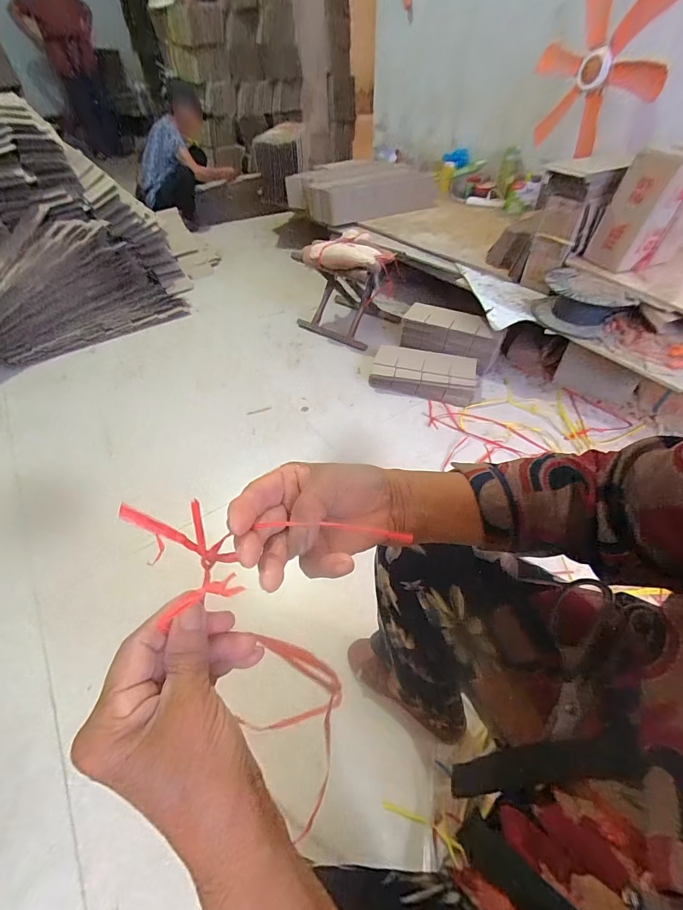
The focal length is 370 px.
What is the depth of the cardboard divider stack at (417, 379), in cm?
129.4
